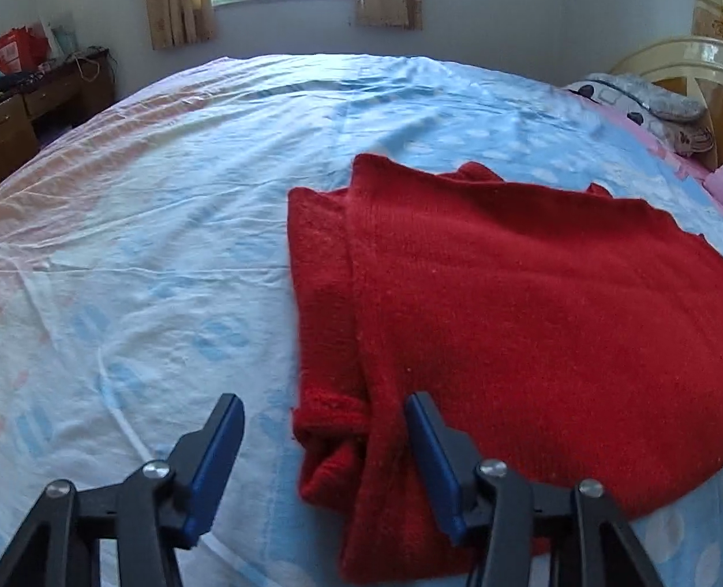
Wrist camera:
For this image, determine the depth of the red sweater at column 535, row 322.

15.0 cm.

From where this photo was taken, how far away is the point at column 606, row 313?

16.0 cm.

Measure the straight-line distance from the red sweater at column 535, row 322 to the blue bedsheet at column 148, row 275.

21.6 cm.

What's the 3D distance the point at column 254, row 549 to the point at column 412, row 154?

33.6 cm.

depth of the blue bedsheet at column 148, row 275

18.8 cm.

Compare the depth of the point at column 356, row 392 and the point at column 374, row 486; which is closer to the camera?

The point at column 374, row 486.

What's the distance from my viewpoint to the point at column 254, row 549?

9.4 cm.

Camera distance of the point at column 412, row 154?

32.8 cm.

